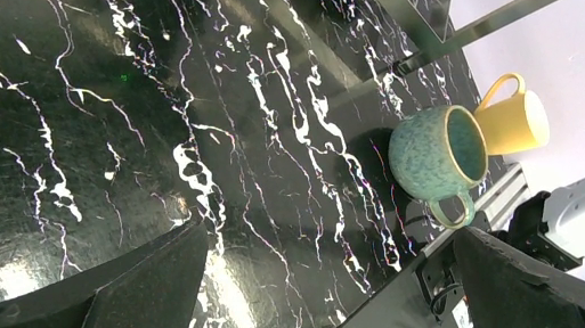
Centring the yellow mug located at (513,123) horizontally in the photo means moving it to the left.
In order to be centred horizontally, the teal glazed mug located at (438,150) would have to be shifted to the left.
